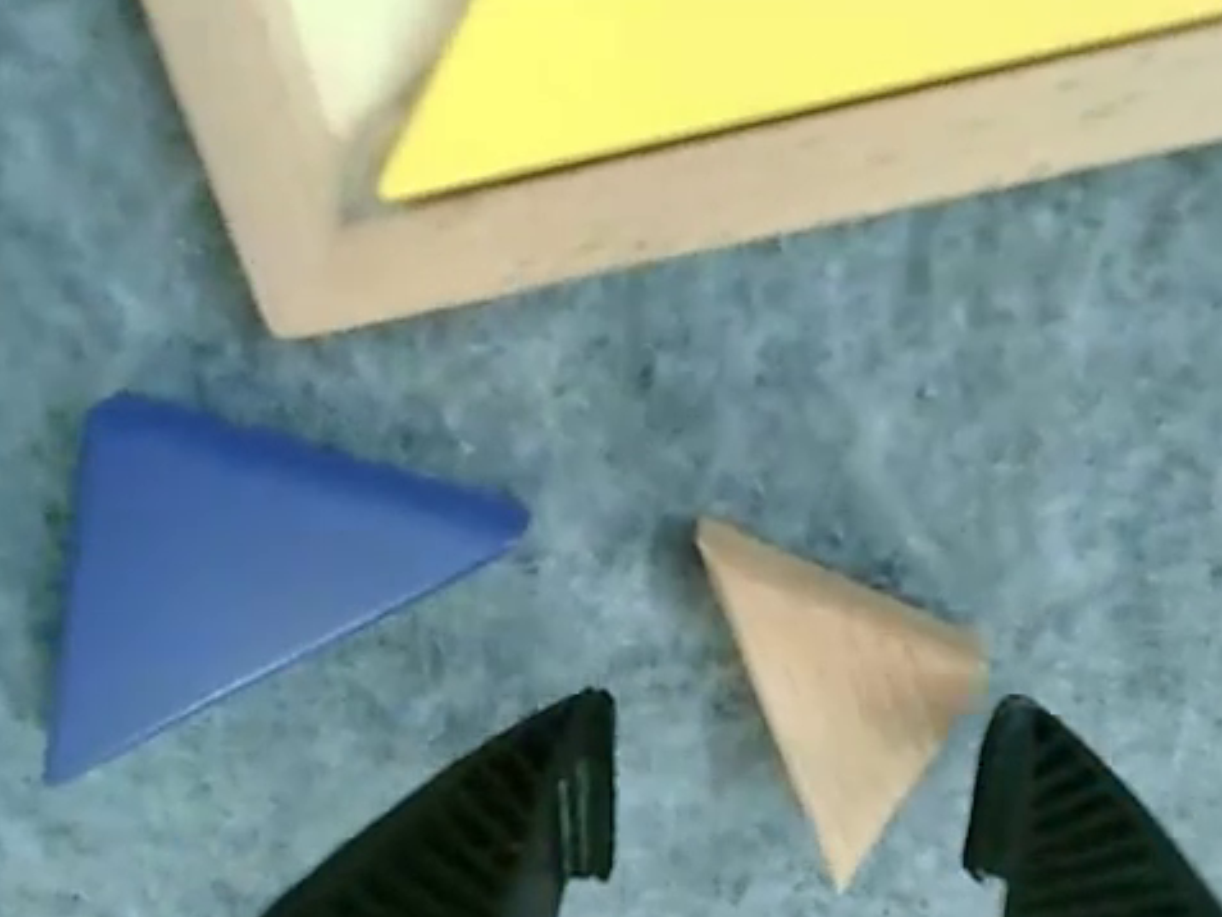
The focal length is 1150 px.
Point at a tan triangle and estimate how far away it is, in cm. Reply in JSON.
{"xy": [862, 682], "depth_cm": 12.4}
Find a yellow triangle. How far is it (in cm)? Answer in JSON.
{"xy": [636, 21], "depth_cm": 9.8}
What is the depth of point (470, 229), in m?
0.11
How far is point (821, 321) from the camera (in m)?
0.12
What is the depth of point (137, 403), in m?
0.12
